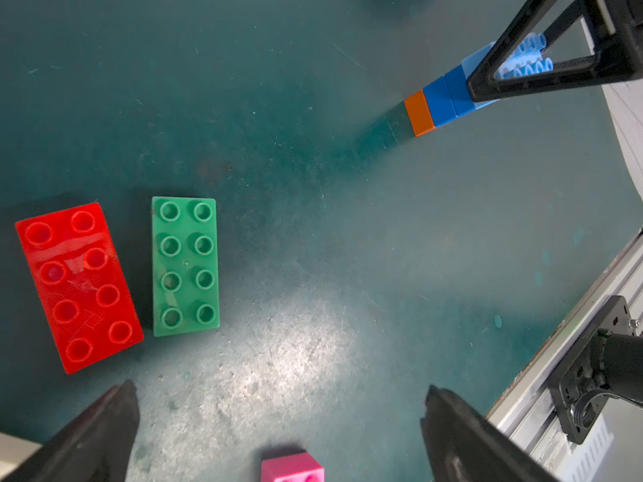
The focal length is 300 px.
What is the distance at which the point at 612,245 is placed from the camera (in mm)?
456

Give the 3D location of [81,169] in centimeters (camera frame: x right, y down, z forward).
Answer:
(-12.0, -3.3, 13.5)

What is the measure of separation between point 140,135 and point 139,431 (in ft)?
0.469

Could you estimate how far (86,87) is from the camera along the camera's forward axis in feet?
0.458

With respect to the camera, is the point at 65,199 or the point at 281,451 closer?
the point at 65,199

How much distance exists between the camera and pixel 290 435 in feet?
0.596

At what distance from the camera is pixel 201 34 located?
0.575 feet

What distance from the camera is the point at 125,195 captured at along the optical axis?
5.72 inches

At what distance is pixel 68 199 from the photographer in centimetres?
13.2

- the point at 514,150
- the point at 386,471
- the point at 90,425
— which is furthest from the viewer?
the point at 514,150

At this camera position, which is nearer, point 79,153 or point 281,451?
point 79,153

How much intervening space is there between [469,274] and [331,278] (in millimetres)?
146

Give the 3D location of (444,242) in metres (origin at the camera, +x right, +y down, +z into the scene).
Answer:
(0.103, 0.001, 0.274)

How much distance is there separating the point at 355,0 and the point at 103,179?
231mm

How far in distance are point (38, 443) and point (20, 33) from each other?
179 mm

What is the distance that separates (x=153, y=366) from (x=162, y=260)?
5.3 centimetres

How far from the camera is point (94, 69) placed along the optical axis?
14.2 cm

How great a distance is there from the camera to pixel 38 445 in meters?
0.117

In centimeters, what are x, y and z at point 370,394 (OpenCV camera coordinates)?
(3.2, 9.9, 21.6)

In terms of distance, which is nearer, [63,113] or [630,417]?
[63,113]

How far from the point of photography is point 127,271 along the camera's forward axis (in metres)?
0.144

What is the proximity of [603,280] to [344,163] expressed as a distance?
406 millimetres

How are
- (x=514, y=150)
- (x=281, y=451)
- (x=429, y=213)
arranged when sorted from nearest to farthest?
(x=281, y=451), (x=429, y=213), (x=514, y=150)
